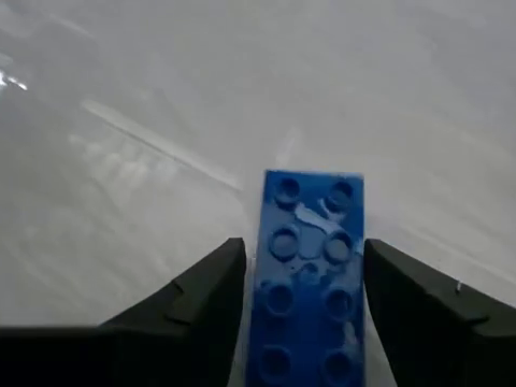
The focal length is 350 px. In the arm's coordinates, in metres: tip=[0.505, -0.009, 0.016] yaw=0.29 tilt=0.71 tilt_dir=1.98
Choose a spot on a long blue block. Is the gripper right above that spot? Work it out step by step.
Long blue block: pixel (306, 274)
Going straight down, the gripper lands at: (310, 254)
Gap right in the image ≈ -0.002 m
Gap up in the image ≈ -0.006 m
Image right, in the arm's axes = (cos(yaw), sin(yaw)) = (cos(0.29), sin(0.29)) = (0.958, 0.286)
Image up, in the arm's axes = (-sin(yaw), cos(yaw)) = (-0.286, 0.958)
Move = gap right × image right + gap up × image up = -0.002 × (0.958, 0.286) + (-0.006) × (-0.286, 0.958) = (0.000, -0.006) m
New position = tip + move = (0.505, -0.009) + (0.000, -0.006) = (0.505, -0.015) m
Length of the move = √(0.000² + (-0.006)²) = 0.006 m
Lined up (within 0.02 m)? 0.006 < 0.02, so yes
